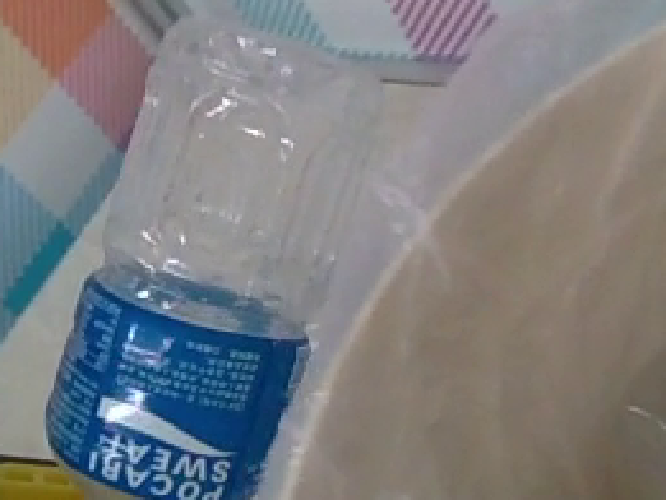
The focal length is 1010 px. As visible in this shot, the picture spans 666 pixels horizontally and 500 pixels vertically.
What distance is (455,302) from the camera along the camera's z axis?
228 millimetres

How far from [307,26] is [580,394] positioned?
1.972 ft

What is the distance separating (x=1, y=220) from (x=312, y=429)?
0.688 meters

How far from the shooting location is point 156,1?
34.68 inches

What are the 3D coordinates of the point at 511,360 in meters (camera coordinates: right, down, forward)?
(0.044, 0.027, 0.250)

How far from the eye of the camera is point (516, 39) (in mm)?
227

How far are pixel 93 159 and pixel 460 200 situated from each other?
2.343 ft

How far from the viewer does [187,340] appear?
24.5cm

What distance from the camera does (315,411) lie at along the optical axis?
0.676 feet

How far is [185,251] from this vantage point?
0.253m

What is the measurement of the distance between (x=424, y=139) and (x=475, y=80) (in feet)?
0.060

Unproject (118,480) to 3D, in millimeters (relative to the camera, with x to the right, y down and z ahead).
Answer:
(-53, 57, 250)

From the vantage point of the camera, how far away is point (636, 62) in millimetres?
227

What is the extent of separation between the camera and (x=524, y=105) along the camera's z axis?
0.227 meters

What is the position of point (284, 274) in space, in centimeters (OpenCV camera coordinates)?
(-1.2, 0.6, 25.6)

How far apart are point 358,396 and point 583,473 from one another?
0.104m

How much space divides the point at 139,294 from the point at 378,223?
68mm

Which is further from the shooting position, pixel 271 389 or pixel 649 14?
pixel 271 389

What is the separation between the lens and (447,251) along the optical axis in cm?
22.3
